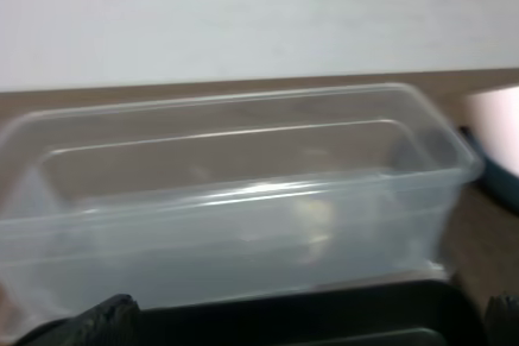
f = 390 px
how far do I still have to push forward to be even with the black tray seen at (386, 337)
113 mm
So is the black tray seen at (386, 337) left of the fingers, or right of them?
right
